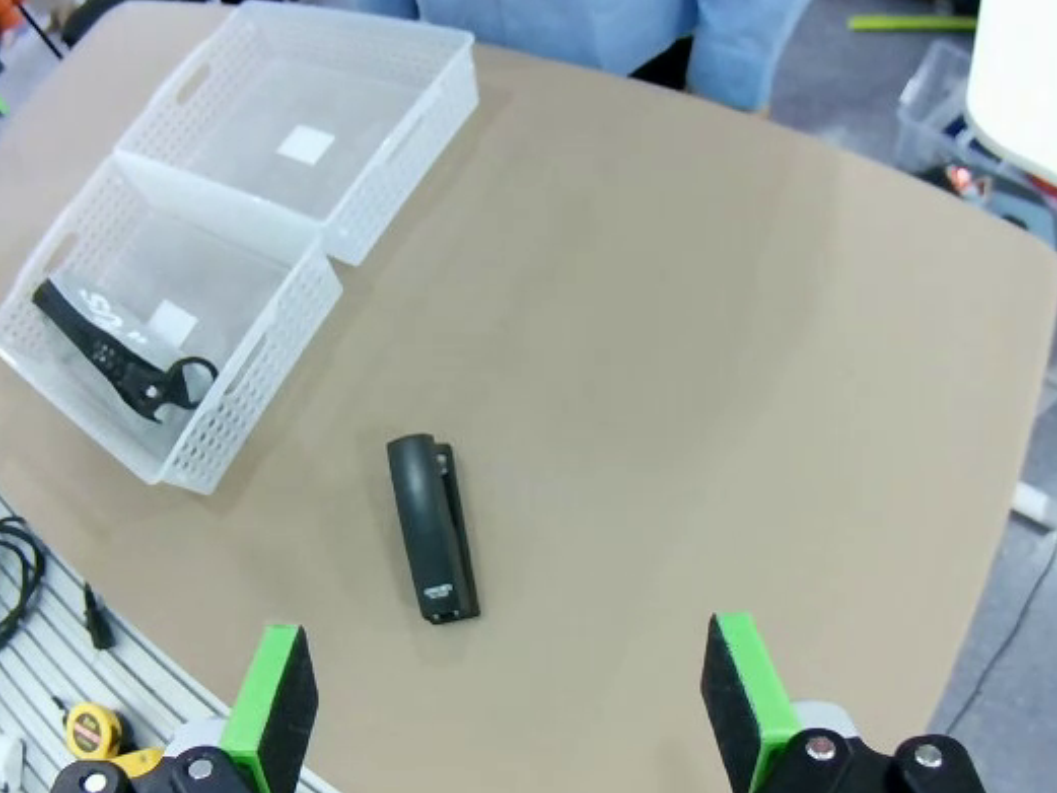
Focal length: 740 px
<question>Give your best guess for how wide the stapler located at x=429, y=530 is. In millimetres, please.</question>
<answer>about 39 mm</answer>
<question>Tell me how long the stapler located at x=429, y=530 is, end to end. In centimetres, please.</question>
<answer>about 11.6 cm</answer>
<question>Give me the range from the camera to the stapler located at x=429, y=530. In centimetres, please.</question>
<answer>about 43.9 cm</answer>
